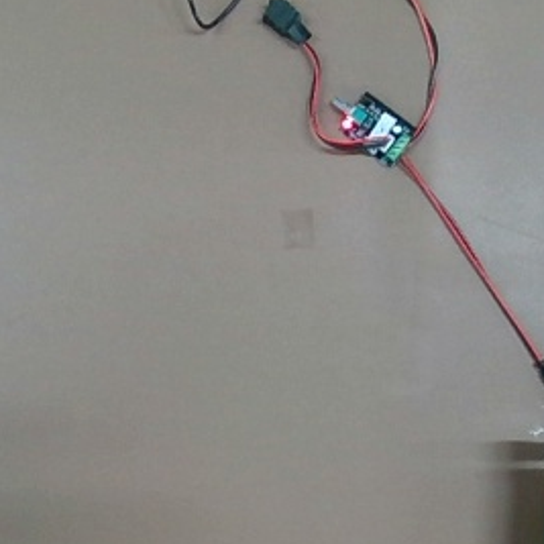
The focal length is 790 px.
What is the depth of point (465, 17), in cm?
59.2
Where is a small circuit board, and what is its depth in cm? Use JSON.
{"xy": [367, 119], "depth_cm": 59.0}
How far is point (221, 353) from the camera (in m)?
0.613
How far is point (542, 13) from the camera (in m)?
0.592
